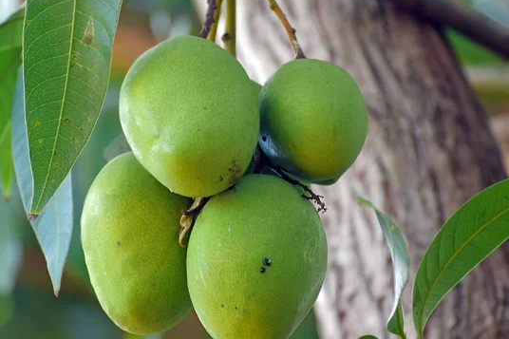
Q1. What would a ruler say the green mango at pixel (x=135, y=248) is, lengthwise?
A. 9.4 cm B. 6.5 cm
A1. A. 9.4 cm

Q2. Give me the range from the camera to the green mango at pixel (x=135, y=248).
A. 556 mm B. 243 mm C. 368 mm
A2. A. 556 mm

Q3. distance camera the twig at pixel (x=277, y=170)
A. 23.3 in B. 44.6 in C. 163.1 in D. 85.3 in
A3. A. 23.3 in

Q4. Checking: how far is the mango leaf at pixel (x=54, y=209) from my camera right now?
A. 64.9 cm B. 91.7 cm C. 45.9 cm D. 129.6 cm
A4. A. 64.9 cm

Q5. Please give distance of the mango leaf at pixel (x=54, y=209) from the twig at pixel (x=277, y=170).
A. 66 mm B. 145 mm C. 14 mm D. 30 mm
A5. B. 145 mm

